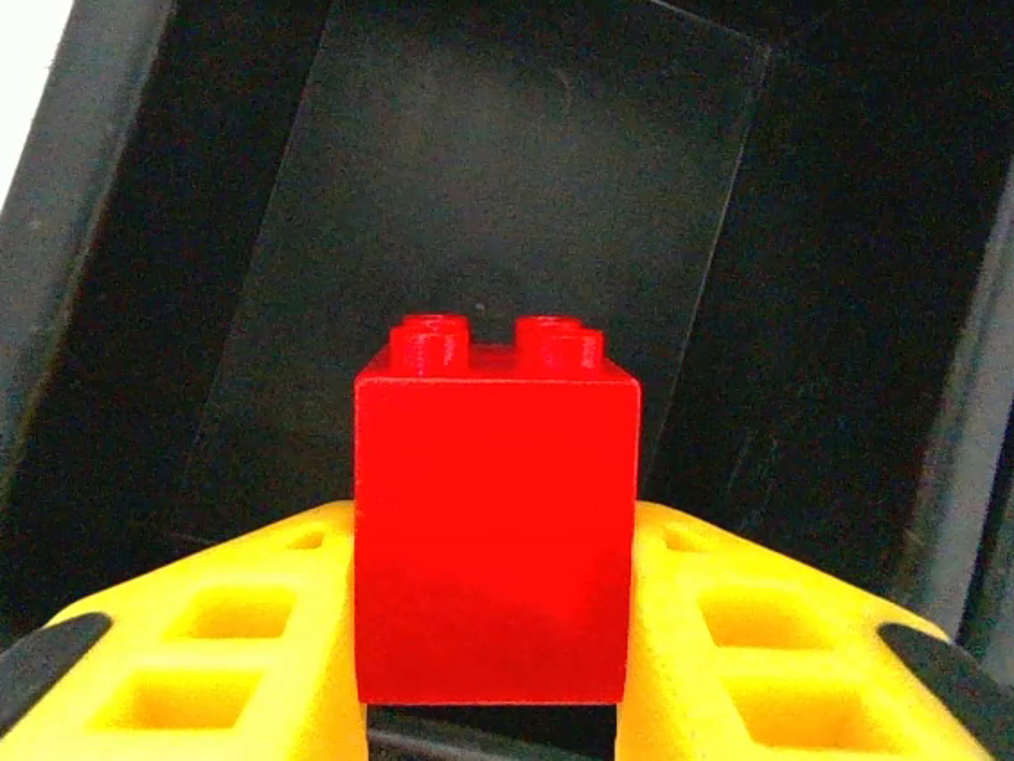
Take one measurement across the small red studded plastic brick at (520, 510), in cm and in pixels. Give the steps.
True size: about 2.9 cm
Edge pixels: (355, 510), (631, 510)
Size in the image = 631 - 355 = 276 px
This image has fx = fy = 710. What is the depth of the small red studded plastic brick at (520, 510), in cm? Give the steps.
Distance from the camera = focal length * true size / size in the image = 710 * 2.9 / 276 = 7.5 cm
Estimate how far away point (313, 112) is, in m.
0.15
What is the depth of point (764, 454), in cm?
12.4
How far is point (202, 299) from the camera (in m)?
0.12
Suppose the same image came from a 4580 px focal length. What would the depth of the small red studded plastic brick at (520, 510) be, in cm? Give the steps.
Distance from the camera = focal length * true size / size in the image = 4580 * 2.9 / 276 = 48.1 cm
